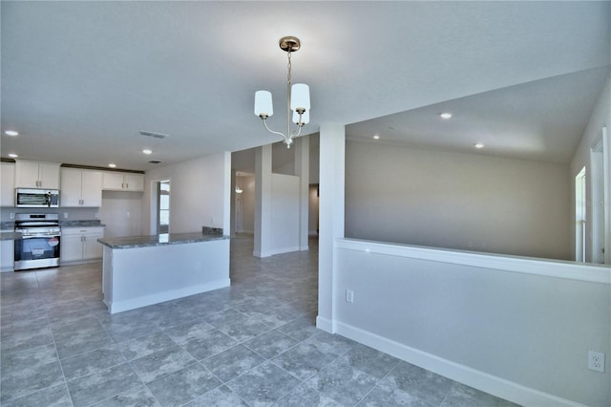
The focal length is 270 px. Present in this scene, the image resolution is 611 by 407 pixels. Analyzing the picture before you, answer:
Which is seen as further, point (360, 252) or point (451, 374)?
point (360, 252)

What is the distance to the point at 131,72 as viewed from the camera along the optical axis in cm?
194

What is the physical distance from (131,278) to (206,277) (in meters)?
1.10

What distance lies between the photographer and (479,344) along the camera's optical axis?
2129mm

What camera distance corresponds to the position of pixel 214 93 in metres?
2.31

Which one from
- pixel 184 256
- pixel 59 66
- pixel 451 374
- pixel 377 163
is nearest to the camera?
pixel 59 66

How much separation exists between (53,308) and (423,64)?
16.7 feet

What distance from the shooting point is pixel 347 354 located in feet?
8.36

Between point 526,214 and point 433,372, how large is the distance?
5.70 metres

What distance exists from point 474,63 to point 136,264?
432 centimetres

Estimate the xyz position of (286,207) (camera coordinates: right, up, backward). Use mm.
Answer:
(-544, -126, -7770)

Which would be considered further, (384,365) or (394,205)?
(394,205)

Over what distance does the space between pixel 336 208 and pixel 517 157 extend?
5.00 m

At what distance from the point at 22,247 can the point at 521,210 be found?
10837mm

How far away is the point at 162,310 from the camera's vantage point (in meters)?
3.59

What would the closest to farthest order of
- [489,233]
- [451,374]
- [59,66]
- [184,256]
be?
[59,66] → [451,374] → [184,256] → [489,233]

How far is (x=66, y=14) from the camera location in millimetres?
1334

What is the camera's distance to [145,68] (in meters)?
1.88

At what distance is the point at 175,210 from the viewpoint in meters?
6.20

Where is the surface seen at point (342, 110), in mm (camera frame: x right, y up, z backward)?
(367, 929, -2654)

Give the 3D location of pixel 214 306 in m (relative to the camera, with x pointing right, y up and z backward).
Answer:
(-1.28, -1.44, -3.72)

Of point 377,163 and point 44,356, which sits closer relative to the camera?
point 44,356

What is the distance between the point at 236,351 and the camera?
101 inches
